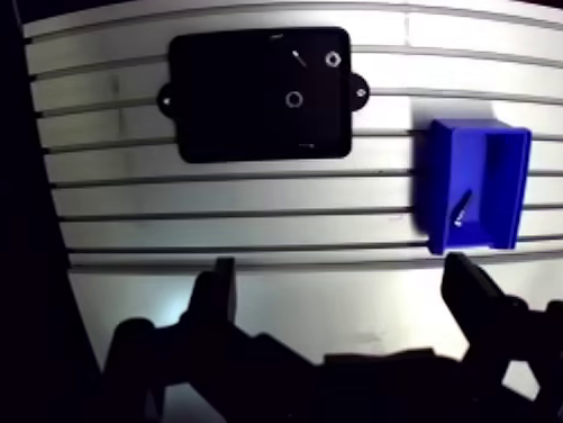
Compared with the dark bolt at (461, 208), does the thin screw at (299, 53) have more room between it and the photo's top edge? no
Of the two ends of the x-interval covering the dark bolt at (461, 208) and the thin screw at (299, 53), which, right or left, is set by the thin screw at (299, 53)? left
Which side of the dark bolt at (461, 208) is the midpoint between the thin screw at (299, 53) and the dark bolt at (461, 208), right or left? left
If the blue bin at (488, 169) were pushed to the left in the image, would it end up nearer the photo's centre? yes
